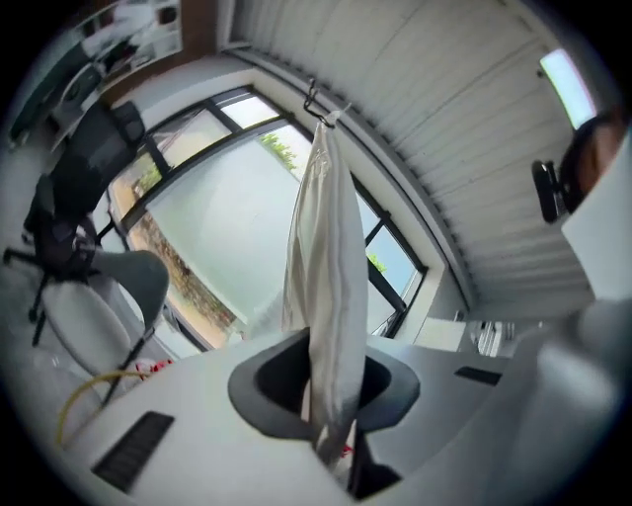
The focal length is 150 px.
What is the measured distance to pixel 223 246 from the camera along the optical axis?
105.7cm

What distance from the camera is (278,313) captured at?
525mm

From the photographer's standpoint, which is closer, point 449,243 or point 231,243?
point 231,243

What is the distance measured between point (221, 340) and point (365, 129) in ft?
7.42

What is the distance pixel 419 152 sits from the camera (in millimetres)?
1086

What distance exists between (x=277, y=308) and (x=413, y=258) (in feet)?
5.64

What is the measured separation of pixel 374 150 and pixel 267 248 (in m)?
1.37

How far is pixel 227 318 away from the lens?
99.7 cm

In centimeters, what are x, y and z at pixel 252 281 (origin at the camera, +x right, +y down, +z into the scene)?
(-48.6, 21.4, 108.7)

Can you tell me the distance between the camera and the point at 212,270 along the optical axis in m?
1.01

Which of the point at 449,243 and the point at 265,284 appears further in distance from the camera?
the point at 449,243

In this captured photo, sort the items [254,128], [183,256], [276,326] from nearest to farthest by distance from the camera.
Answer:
[276,326], [183,256], [254,128]

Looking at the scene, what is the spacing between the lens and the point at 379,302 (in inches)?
54.70

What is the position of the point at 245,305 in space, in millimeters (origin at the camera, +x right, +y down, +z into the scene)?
(-535, 402, 1043)

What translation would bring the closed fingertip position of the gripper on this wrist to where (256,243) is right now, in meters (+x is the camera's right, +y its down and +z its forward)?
(-0.480, -0.133, 1.029)

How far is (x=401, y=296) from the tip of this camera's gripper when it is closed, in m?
1.77

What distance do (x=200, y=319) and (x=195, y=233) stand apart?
0.68 m

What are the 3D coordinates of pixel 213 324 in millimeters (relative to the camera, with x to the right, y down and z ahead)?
(-788, 553, 959)

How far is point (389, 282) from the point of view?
1.49 metres

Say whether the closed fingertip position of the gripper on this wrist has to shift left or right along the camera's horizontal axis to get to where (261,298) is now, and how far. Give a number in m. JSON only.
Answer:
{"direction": "left", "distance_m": 0.427}

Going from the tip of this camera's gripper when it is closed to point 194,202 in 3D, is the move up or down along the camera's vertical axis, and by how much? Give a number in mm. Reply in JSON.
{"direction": "up", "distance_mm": 490}

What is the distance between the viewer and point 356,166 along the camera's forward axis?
1394mm

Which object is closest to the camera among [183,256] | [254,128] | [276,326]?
[276,326]

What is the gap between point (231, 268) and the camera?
105.4 cm

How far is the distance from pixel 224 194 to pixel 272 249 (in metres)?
0.64

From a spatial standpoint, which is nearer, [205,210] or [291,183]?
[205,210]

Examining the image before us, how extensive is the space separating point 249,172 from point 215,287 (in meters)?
1.03
